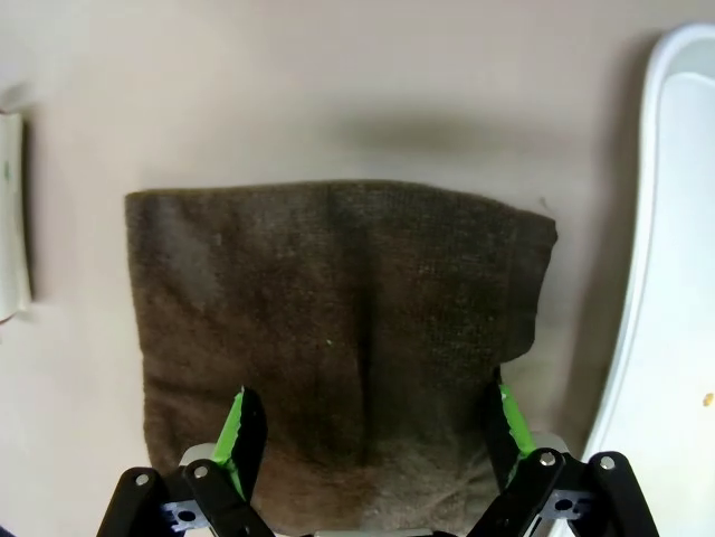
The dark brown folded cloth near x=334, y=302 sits 0.139 m from the camera.
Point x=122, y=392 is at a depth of 0.185 m.
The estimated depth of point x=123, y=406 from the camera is 0.188 m.
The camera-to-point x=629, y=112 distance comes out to 0.125 m.
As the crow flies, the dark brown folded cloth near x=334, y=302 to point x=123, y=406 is 0.142 m.
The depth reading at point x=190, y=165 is 0.153 m.
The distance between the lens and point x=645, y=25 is 0.114 m.
